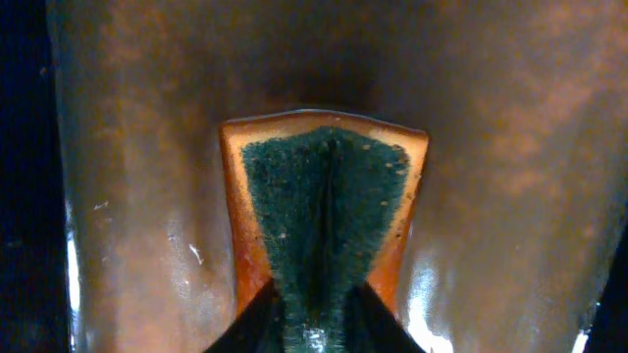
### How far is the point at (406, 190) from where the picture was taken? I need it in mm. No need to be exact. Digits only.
81

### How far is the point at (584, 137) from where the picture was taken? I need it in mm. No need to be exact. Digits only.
95

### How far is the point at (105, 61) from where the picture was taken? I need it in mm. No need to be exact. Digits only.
90

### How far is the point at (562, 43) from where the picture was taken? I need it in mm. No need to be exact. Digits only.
89

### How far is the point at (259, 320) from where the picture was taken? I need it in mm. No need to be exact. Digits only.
65

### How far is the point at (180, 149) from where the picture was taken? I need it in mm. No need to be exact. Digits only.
96

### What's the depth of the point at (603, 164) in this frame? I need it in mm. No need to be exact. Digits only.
97

